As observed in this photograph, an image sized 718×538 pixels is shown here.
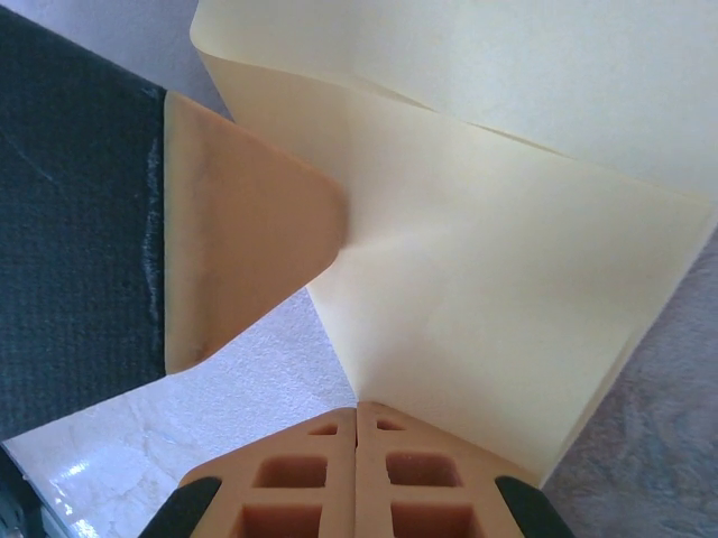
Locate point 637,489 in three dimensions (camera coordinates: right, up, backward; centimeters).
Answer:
(4.3, -3.4, -6.7)

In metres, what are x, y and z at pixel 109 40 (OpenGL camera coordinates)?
(-0.066, 0.060, -0.117)

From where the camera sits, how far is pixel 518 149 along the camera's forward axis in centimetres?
6.5

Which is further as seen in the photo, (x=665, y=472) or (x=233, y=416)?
(x=233, y=416)

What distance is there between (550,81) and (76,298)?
66 millimetres

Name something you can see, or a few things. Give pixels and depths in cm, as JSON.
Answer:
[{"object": "sheet", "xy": [495, 303], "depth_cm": 7.2}]

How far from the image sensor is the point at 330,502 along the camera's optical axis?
0.058 m

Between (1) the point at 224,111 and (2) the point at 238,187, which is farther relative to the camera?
(1) the point at 224,111

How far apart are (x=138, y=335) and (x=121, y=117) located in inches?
1.01

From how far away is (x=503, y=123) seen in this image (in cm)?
6.5

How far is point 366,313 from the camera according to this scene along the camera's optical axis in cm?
8.8

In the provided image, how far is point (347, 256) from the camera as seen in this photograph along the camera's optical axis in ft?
0.286

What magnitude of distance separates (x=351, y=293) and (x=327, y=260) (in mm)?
11

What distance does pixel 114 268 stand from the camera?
5.1cm

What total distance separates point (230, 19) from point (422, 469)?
9.4 centimetres

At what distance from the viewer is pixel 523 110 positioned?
6.3cm

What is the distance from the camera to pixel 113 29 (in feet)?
0.378

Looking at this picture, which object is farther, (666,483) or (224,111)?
(224,111)
